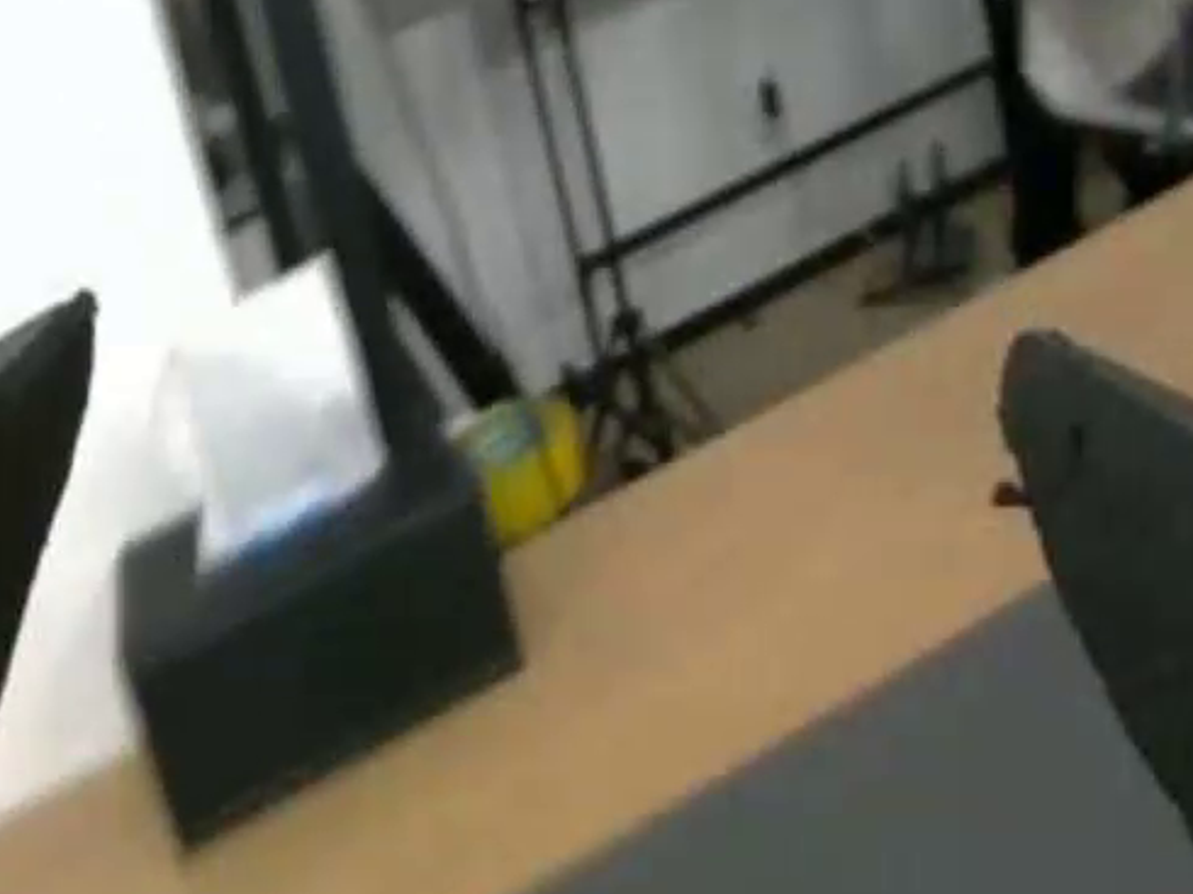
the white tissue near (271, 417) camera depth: 65.8 cm
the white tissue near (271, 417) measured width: 11.0 cm
